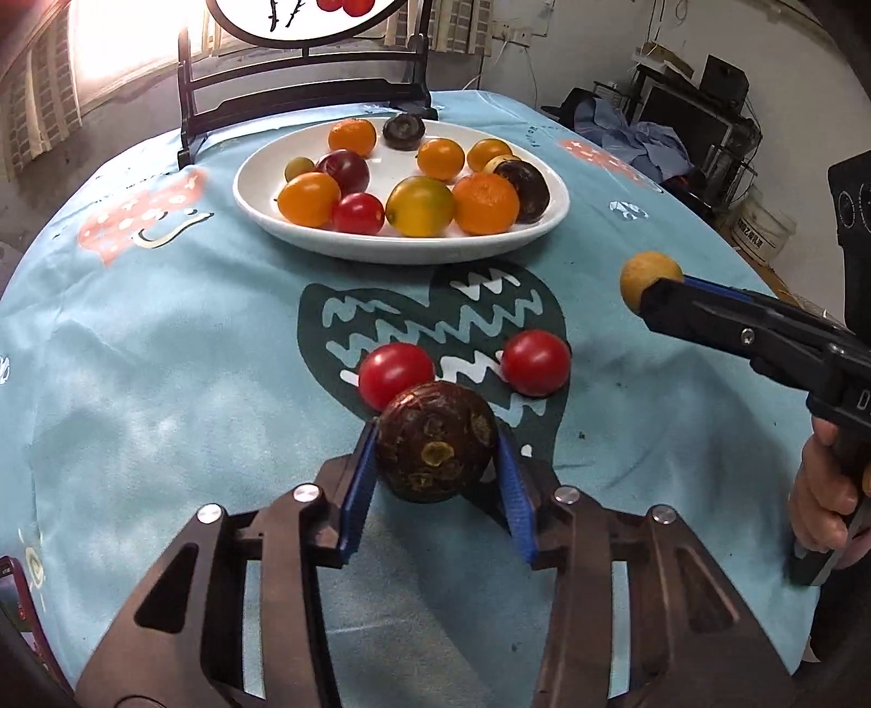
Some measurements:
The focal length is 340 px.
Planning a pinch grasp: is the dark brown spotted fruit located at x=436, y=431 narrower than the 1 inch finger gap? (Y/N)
N
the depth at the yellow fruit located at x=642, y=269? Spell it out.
Four inches
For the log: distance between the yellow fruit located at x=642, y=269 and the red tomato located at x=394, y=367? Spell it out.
Four inches
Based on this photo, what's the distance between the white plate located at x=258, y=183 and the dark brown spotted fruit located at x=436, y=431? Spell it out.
Nine inches
